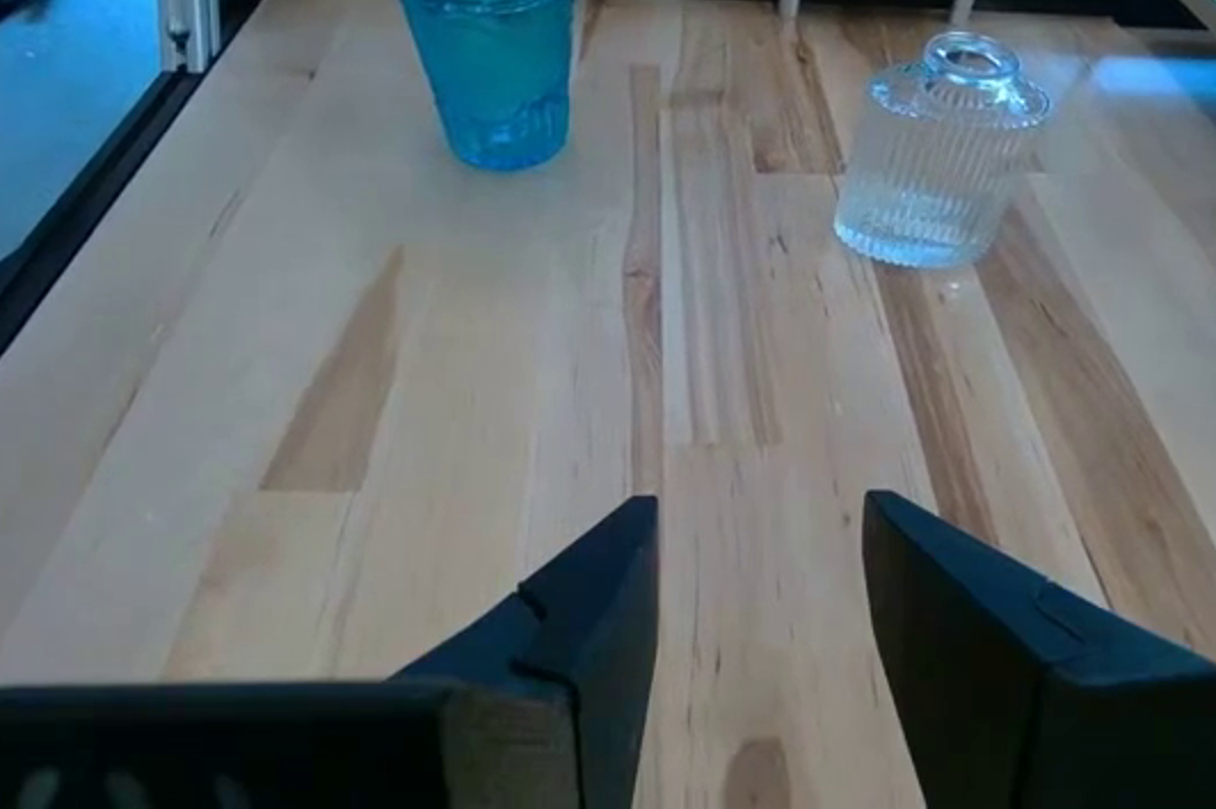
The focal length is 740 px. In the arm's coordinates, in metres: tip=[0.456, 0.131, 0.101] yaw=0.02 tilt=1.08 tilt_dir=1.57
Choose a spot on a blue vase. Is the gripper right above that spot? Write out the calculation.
Blue vase: pixel (492, 30)
Going straight down, the gripper lands at: (720, 742)
Offset right in the picture ≈ -0.088 m
Offset up in the picture ≈ 0.235 m
Picture right, in the arm's axes = (cos(yaw), sin(yaw)) = (cos(0.02), sin(0.02)) = (1.000, 0.020)
Picture up, in the arm's axes = (-sin(yaw), cos(yaw)) = (-0.020, 1.000)
Move = offset right * picture right + offset up * picture up = -0.088 * (1.000, 0.020) + 0.235 * (-0.020, 1.000) = (-0.093, 0.233) m
Goal = tip + move = (0.456, 0.131) + (-0.093, 0.233) = (0.363, 0.364) m
Length of the move = sqrt((-0.093)^2 + 0.233^2) = 0.251 m
Lined up (within 0.02 m)? 0.251 >= 0.02, so no
